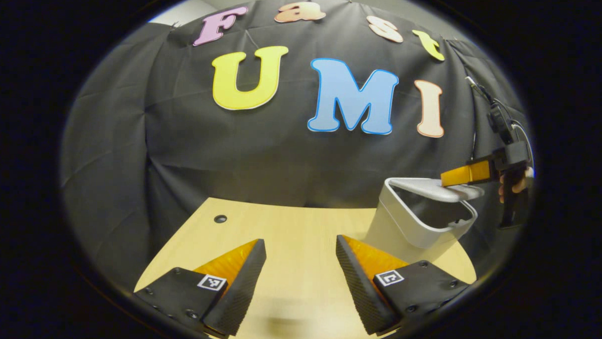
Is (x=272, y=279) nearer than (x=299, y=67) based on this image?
Yes

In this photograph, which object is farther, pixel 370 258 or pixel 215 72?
pixel 215 72

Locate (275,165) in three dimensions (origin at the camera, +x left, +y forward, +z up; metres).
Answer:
(0.098, 0.601, 0.017)

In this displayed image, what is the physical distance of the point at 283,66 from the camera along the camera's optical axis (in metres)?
0.463

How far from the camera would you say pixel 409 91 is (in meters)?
0.462

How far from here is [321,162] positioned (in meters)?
0.593

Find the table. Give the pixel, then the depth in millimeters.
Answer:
[286, 225], 555 millimeters

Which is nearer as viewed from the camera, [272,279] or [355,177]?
[272,279]

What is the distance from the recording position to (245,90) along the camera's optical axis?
492 mm

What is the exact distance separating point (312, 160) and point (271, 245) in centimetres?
37.1

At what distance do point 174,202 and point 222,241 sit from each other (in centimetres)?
53.7

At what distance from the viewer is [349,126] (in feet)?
1.737

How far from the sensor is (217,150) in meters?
0.577

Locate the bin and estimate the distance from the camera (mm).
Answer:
(416,220), 196 mm

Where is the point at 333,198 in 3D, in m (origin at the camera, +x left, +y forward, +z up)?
(-0.135, 0.647, -0.137)

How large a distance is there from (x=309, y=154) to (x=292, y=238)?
347 mm

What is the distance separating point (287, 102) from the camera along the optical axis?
1.683 ft

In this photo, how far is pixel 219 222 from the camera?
20.69 inches

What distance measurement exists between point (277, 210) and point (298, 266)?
0.306 metres
